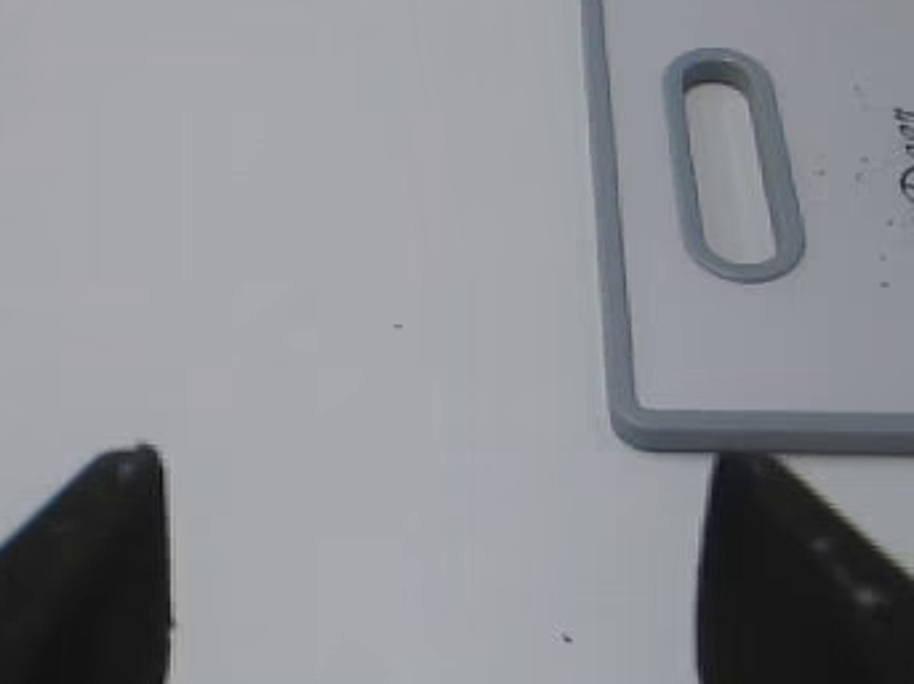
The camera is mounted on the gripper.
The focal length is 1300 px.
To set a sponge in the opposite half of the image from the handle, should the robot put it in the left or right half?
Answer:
left
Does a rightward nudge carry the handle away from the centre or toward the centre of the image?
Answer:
away from the centre
